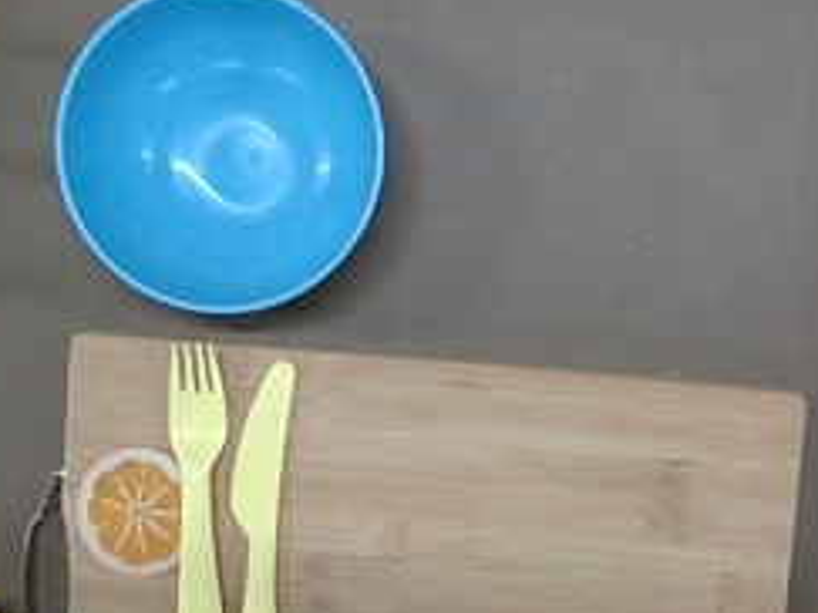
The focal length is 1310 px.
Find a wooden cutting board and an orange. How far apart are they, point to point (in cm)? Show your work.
Wooden cutting board: at (533, 560), depth ≈ 59.1 cm
Orange: at (129, 486), depth ≈ 58.3 cm
Gap across the image ≈ 18.4 cm
Depth gap = 59.1 − 58.3 = 0.8 cm
Straight-line distance = √(gap across the image² + depth gap²) = √(18.4² + 0.8²) = 18.4 cm
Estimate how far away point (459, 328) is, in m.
0.596
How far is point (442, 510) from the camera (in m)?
0.588
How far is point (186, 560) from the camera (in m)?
0.584
